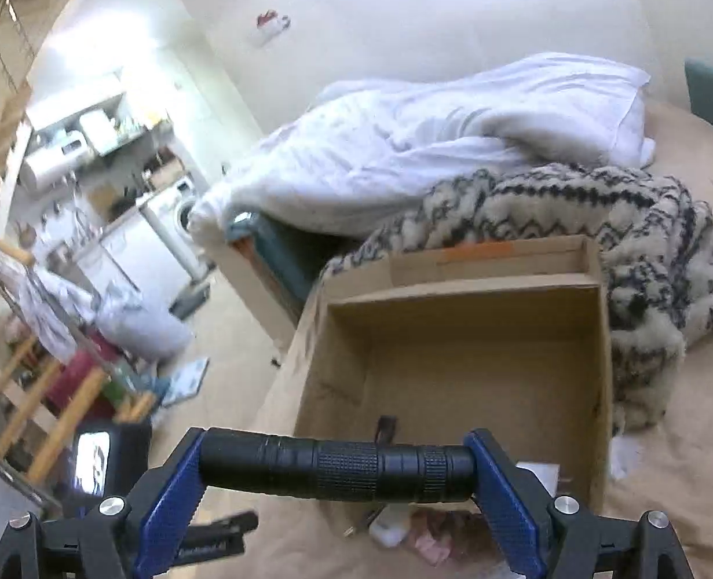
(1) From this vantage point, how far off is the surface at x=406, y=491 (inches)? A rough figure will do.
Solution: about 4 inches
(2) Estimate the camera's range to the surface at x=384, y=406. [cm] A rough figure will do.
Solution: about 38 centimetres
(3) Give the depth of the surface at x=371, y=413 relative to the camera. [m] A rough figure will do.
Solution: about 0.38 metres
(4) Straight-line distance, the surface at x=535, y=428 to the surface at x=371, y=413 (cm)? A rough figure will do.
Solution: about 18 centimetres
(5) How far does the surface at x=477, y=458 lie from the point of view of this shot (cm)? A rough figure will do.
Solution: about 10 centimetres
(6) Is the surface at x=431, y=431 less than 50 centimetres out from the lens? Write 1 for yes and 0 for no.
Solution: 1
